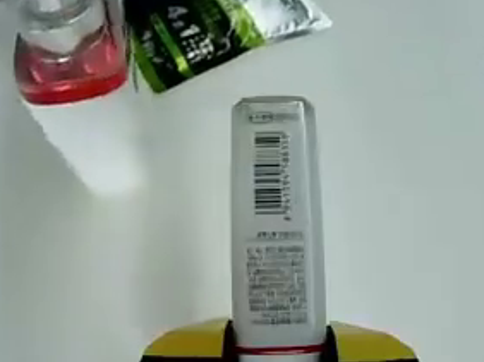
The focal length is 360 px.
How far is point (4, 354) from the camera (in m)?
0.147
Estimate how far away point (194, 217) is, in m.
0.212
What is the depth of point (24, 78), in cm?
8.7
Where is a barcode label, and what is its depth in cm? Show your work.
Position in the image: (268, 144)
Edges: (269, 132), (272, 213)
Apparent size = sqrt((272 - 269)^2 + (213 - 132)^2) = 81 px
Actual size: about 2.6 cm
Distance = focal length * actual size / apparent size = 360 * 2.6 / 81 = 11.6 cm
